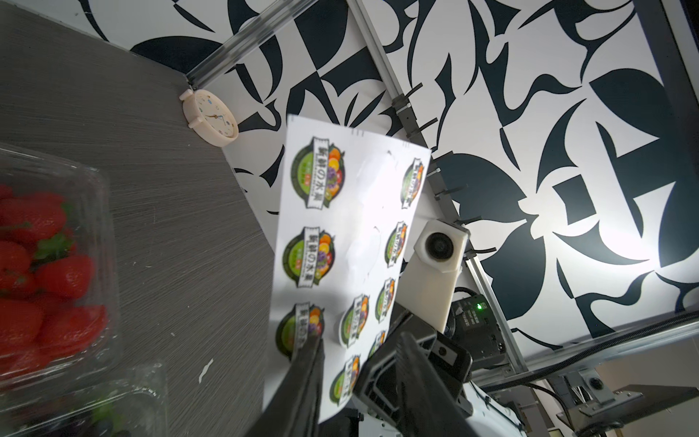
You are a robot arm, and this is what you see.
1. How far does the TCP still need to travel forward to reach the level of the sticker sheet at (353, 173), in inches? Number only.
0.6
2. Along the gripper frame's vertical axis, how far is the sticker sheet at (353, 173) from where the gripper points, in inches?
up 2.4
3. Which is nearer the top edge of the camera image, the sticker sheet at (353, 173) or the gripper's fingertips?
the sticker sheet at (353, 173)
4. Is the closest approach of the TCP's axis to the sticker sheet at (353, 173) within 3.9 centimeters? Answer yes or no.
no
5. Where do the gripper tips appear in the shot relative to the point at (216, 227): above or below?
below
